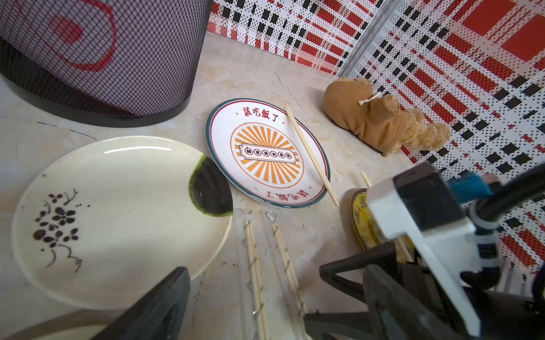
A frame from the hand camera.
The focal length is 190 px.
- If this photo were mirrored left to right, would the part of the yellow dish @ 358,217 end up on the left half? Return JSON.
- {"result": "yes"}
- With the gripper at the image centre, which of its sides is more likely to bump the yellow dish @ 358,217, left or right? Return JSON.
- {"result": "right"}
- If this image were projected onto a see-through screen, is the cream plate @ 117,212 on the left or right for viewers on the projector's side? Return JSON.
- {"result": "left"}
